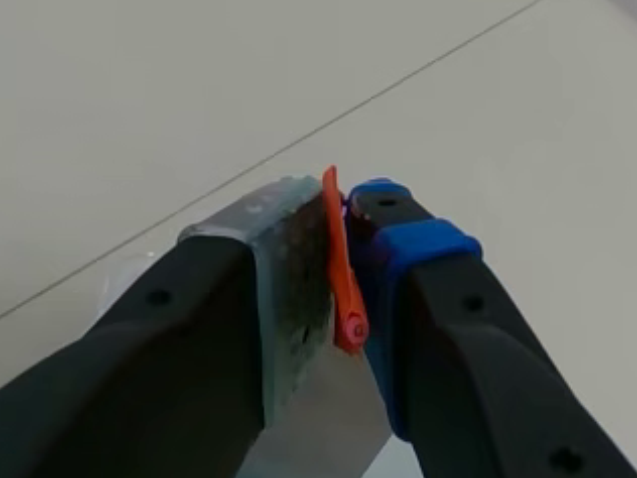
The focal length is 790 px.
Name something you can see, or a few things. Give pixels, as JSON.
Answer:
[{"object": "orange handle", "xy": [339, 265]}]

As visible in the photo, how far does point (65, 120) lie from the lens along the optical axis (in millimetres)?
327

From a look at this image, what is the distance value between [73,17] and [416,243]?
0.299 metres

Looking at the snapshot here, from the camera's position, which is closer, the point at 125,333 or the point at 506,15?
the point at 125,333

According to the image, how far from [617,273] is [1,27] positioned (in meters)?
0.288

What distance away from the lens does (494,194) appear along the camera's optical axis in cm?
35.1

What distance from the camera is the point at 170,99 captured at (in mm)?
344

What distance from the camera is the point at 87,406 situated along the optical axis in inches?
2.91

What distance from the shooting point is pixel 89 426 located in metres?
0.074

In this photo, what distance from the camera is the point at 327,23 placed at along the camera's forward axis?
0.390 m

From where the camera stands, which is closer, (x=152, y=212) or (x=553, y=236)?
(x=152, y=212)

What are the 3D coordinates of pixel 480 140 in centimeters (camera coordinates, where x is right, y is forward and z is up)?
(7.7, 36.7, 4.7)

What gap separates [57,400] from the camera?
74 millimetres

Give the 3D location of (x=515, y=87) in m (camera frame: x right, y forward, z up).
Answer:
(0.100, 0.392, 0.077)

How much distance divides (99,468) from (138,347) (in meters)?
0.012

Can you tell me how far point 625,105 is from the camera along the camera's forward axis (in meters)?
0.403

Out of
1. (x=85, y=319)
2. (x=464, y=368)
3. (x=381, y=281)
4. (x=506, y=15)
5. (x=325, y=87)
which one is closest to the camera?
(x=464, y=368)

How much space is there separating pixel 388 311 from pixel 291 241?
2.0 cm
